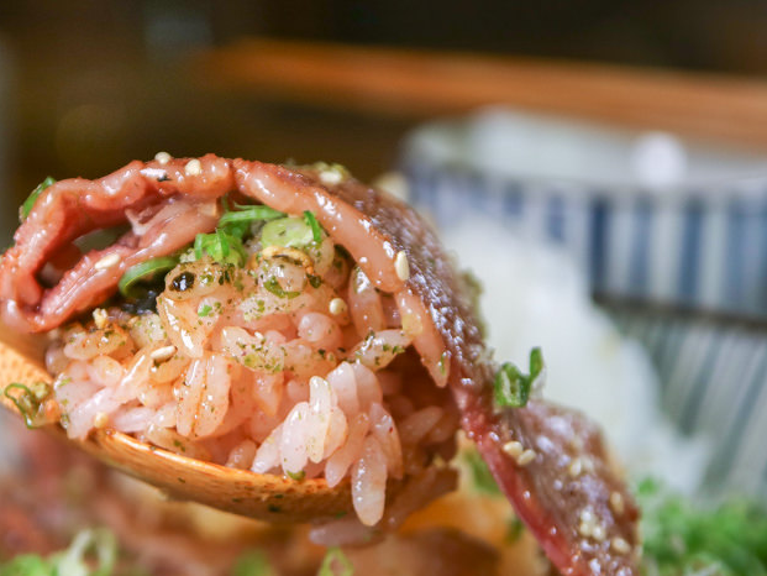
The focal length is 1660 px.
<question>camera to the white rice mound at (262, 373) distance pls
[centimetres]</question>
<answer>20.2 centimetres.</answer>
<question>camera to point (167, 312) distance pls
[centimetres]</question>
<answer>20.3 centimetres.</answer>
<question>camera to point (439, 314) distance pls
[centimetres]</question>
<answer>20.2 centimetres.</answer>
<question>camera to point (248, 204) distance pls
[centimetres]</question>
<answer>20.6 centimetres.</answer>
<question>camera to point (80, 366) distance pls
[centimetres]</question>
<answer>21.1 centimetres.</answer>
